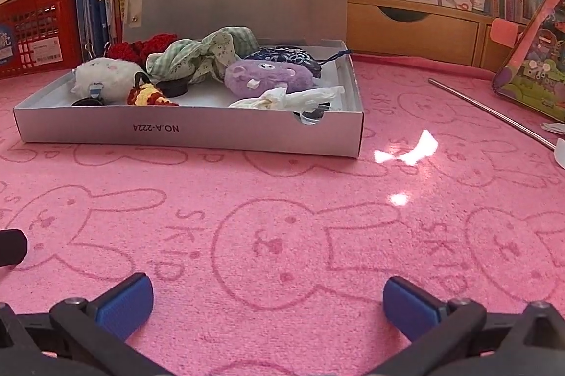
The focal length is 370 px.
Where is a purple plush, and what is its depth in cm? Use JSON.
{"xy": [249, 77], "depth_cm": 30.5}
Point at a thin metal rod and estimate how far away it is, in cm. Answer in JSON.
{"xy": [519, 126], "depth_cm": 31.0}
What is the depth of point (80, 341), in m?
0.066
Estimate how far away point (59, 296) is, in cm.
15.2
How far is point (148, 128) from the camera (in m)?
0.259
